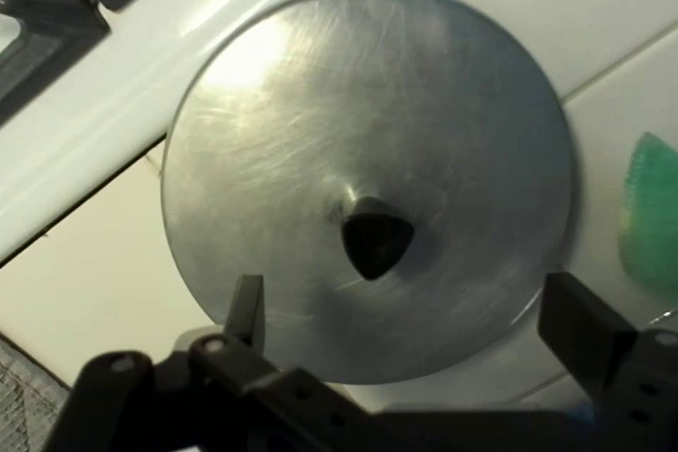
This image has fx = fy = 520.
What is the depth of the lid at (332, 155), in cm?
19.9
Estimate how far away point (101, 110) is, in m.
0.215
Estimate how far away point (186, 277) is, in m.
0.208
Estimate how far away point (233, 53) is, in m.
0.183
